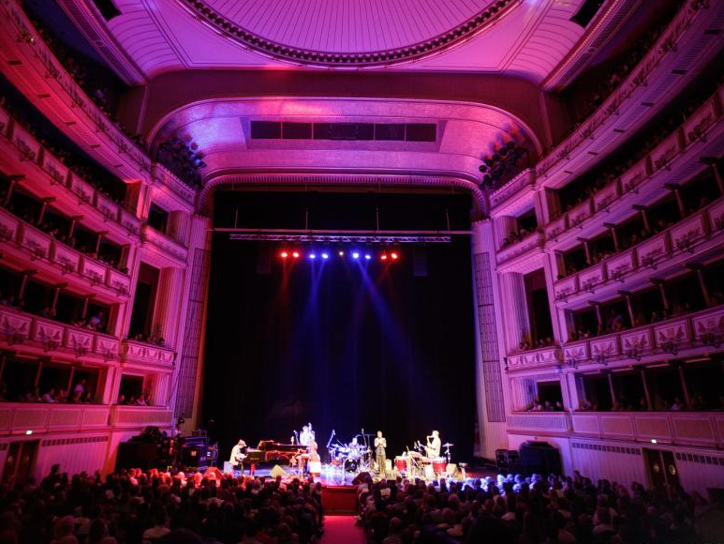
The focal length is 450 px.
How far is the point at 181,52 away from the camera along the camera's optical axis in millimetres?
15474

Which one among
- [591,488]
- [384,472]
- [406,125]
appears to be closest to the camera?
[591,488]

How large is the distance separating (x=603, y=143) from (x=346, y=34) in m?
8.83

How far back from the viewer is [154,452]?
1320cm

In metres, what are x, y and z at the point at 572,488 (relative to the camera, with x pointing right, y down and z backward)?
(4.56, 4.69, -10.00)

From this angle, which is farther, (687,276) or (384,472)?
(384,472)

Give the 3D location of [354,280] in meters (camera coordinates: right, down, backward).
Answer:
(-0.36, 0.40, -20.60)

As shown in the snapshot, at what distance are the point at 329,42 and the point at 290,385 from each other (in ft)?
43.8

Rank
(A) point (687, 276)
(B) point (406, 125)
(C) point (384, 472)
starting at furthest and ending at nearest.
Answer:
1. (B) point (406, 125)
2. (C) point (384, 472)
3. (A) point (687, 276)

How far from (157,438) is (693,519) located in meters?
13.0

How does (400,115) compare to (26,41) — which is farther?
(400,115)

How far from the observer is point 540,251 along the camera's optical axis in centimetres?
1572

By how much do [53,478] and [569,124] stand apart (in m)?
18.5

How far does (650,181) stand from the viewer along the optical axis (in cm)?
1165

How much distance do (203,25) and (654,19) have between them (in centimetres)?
1358

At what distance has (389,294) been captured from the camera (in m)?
20.5

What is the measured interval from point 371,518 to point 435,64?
14887 millimetres

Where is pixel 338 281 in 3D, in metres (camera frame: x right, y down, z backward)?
(-1.08, 0.45, -20.52)

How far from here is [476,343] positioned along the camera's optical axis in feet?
64.8

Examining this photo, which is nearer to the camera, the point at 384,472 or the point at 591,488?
the point at 591,488

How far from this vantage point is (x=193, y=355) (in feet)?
58.2

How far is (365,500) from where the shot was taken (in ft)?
30.9

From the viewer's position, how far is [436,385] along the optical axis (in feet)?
63.6
